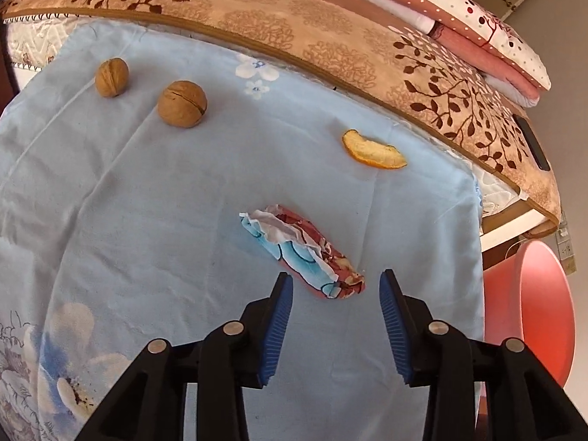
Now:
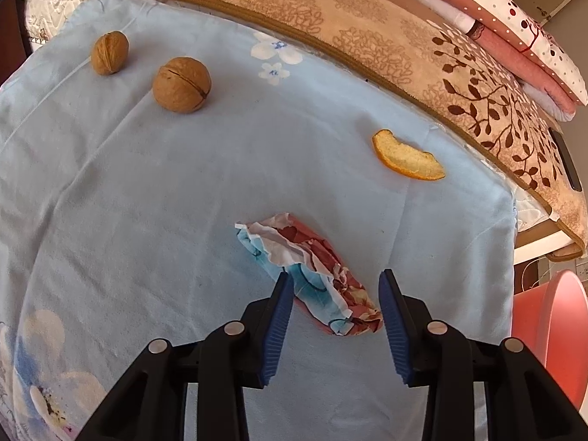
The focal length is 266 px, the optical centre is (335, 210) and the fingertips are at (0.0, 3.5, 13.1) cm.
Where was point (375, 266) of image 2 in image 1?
[353, 240]
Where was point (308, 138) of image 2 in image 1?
[289, 142]
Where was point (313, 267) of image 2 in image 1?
[303, 241]
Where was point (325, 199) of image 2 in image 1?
[307, 190]
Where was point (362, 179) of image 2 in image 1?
[336, 172]
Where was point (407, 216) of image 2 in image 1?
[377, 199]
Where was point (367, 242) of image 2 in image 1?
[344, 221]
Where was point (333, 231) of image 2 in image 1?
[316, 214]
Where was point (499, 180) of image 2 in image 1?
[460, 164]
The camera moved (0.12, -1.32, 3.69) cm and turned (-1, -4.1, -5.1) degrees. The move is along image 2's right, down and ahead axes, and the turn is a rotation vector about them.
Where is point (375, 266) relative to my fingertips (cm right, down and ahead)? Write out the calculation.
Match in image 1: (353, 240)
Lens distortion: small
Without the rotation = (353, 240) rotated by (1, 4.1, 5.1) degrees = (370, 238)
Disparity in y = 238 - 266 = -28 px
Pixels from centre = 238 - 210 = 28 px
Depth = (focal length * move down - pixels from centre * move ahead) / disparity = (266 * (-1.32) - 28 * 3.69) / (-28) = (-351.12 - 103.32) / (-28) = -454.44 / (-28) = 16.2 cm
Right of the camera = (x - centre x) * depth / focal length = (375 - 335) * 16.2 / 266 = 2.4 cm
Down from the camera = (y - centre y) * depth / focal length = (266 - 210) * 16.2 / 266 = 3.4 cm
Offset = (right, down, depth) - fingertips = (2.4, 3.4, 16.2) - (0.0, 3.5, 13.1) = (2.4, -0.1, 3.1) cm
If I closed now, would that point be between the fingertips? no
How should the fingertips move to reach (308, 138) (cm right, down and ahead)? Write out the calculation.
Match in image 1: (289, 142)
Lens distortion: small
Without the rotation = (289, 142) rotated by (1, 4.1, 5.1) degrees = (315, 135)
Disparity in x = 315 - 308 = 7 px, too small to triangulate
Estimated depth ~ 17.2 cm
Right of the camera ~ -1.8 cm
Down from the camera ~ -4.8 cm
Offset = (right, down, depth) - fingertips = (-1.8, -4.8, 17.2) - (0.0, 3.5, 13.1) = (-1.8, -8.3, 4.1) cm
If I closed now, would that point be between the fingertips? no
